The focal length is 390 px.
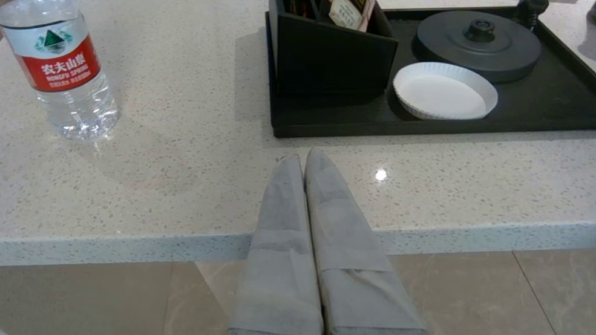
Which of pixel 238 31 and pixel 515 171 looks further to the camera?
pixel 238 31

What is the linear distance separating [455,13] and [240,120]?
33.9cm

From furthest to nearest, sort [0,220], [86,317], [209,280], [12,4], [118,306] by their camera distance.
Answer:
[209,280] > [118,306] > [86,317] > [0,220] > [12,4]

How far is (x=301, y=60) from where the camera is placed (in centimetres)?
39.2

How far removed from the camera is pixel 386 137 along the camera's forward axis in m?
0.388

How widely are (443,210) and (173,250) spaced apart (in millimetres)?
222

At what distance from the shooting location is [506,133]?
402 mm

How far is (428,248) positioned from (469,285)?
105.0 centimetres

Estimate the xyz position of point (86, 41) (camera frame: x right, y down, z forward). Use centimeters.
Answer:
(-17.4, -10.4, 31.1)

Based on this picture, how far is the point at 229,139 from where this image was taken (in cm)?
37.3

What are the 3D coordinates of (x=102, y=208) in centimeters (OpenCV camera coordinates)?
(-16.2, 3.3, 31.1)

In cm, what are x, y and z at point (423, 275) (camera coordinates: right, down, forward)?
(39.7, 34.3, 125.5)

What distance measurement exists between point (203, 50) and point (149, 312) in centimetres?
78.4

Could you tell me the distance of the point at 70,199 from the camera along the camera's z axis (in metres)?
0.315

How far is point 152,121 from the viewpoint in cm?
38.6

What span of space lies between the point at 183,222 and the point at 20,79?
0.300 m

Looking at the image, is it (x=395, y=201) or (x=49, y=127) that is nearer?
(x=395, y=201)

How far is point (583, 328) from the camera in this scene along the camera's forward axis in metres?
1.163

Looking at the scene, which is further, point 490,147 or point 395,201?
point 490,147

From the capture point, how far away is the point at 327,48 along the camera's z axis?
38.5 cm

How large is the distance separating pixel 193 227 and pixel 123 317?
0.645 meters

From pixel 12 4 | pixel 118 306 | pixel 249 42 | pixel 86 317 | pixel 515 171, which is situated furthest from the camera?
pixel 118 306

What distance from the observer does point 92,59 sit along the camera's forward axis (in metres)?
0.322
